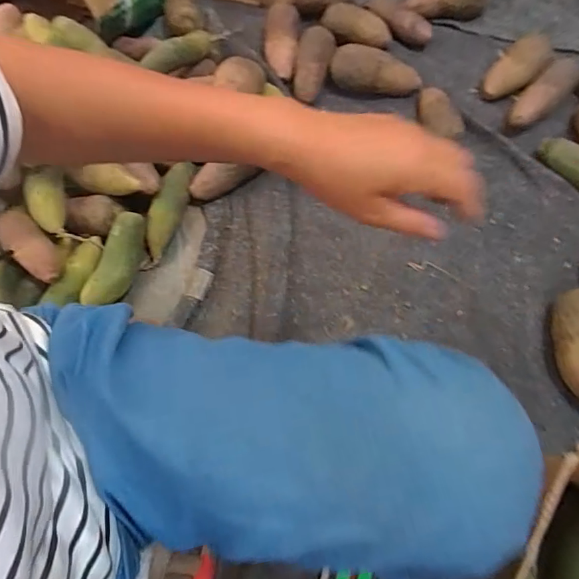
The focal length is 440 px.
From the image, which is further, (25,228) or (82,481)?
(25,228)

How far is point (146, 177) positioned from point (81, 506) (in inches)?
22.24

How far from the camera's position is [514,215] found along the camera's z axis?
0.760 metres

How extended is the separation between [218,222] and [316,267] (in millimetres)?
187

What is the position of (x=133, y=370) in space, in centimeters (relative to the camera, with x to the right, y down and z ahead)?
(-10.6, 5.6, 30.2)

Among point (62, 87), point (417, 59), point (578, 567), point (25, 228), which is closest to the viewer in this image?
point (62, 87)

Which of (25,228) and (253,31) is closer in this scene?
(25,228)

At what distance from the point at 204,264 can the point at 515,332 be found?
0.512m

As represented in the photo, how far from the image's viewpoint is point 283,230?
0.759 metres

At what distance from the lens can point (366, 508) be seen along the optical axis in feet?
0.650

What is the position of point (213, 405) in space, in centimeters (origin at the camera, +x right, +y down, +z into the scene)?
(-4.4, 6.7, 25.2)

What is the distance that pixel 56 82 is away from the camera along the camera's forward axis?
0.893 ft

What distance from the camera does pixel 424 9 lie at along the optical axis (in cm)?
91.6

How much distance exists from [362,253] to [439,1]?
0.567 meters

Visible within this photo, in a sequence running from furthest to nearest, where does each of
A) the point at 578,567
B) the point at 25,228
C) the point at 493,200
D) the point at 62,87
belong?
the point at 493,200, the point at 25,228, the point at 578,567, the point at 62,87

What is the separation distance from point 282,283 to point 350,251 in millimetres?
134

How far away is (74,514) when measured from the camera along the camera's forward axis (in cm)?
27.5

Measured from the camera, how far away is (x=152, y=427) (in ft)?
0.851

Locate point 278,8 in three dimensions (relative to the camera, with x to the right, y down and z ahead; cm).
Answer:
(-2.2, -57.2, 91.3)

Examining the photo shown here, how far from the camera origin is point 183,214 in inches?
31.11

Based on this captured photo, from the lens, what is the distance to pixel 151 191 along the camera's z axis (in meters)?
0.747

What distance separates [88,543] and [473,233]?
26.91 inches

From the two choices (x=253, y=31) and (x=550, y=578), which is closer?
(x=550, y=578)
